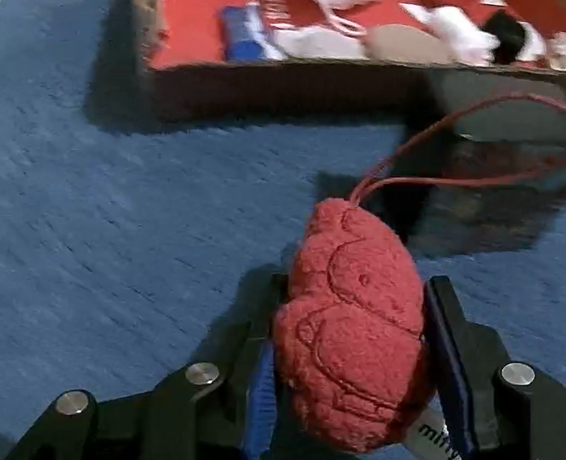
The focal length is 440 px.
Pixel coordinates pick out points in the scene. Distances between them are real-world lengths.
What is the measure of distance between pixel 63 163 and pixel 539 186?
0.660ft

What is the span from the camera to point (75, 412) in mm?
70

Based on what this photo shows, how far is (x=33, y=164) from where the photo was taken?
184mm

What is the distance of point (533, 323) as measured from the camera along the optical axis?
15.5 cm

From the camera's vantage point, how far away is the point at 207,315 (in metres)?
0.151

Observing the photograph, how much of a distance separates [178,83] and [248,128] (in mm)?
43

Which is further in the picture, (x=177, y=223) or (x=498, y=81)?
(x=177, y=223)

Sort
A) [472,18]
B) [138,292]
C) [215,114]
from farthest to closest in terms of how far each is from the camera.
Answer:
1. [472,18]
2. [215,114]
3. [138,292]

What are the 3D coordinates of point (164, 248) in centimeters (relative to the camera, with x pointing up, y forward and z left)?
(-0.8, 16.5, 4.5)

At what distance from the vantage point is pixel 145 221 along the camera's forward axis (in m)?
0.172

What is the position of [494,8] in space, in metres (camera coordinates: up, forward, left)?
(0.208, 0.344, -0.195)

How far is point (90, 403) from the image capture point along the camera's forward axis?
7.3 centimetres

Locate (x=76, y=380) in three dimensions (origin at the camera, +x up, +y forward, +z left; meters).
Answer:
(-0.051, 0.131, 0.070)

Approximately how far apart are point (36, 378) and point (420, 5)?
353 millimetres

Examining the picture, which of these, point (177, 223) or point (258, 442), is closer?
point (258, 442)

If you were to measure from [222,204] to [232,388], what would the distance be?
4.26 inches

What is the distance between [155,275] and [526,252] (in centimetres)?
15.6

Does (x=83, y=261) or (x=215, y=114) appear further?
(x=215, y=114)

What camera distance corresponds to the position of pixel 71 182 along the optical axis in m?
0.180

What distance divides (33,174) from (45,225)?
3.2cm

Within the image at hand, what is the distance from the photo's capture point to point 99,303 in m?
0.149

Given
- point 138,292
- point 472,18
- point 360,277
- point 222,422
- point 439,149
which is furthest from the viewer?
point 472,18

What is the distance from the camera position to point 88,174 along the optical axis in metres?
0.183
